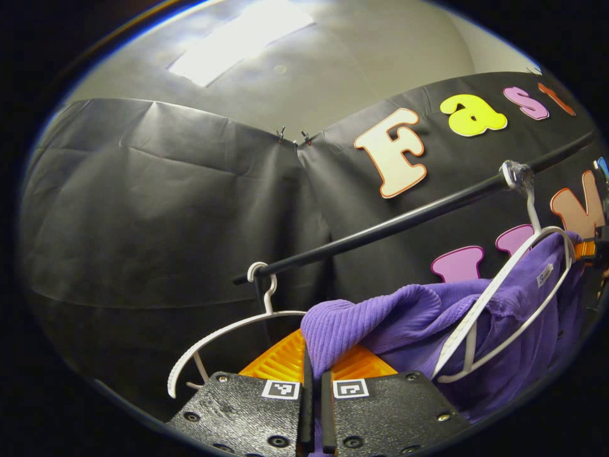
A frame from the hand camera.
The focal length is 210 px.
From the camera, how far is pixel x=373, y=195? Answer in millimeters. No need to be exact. 622 millimetres
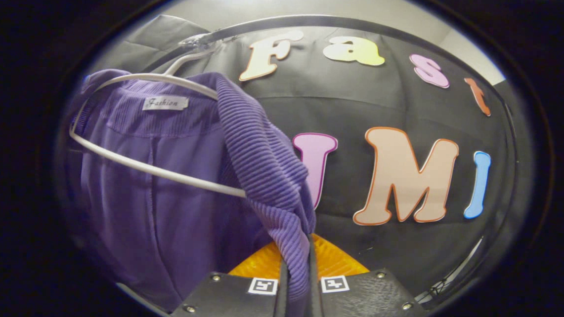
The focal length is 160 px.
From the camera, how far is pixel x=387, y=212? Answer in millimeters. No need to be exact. 346 millimetres
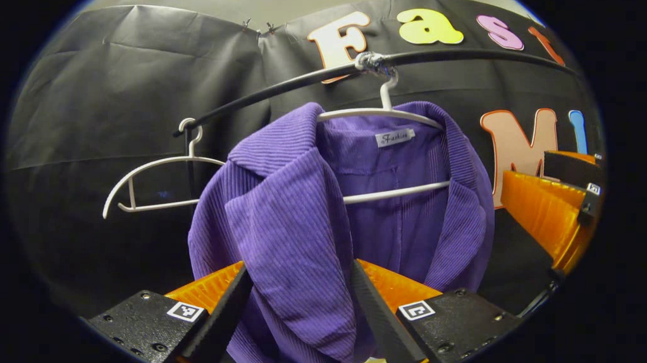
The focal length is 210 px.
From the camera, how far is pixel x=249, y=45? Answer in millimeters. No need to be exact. 648 millimetres
